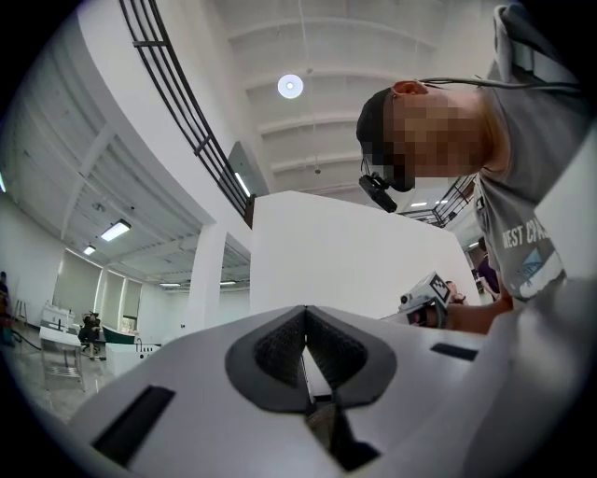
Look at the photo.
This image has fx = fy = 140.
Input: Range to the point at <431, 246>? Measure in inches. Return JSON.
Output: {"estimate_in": 77}
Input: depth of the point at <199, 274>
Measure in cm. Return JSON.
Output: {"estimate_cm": 124}
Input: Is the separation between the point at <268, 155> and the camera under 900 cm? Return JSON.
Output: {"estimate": true}
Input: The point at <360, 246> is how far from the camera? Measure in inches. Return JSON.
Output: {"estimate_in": 85}
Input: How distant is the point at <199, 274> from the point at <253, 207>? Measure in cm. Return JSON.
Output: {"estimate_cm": 202}
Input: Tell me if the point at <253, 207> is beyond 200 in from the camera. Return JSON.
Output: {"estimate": false}
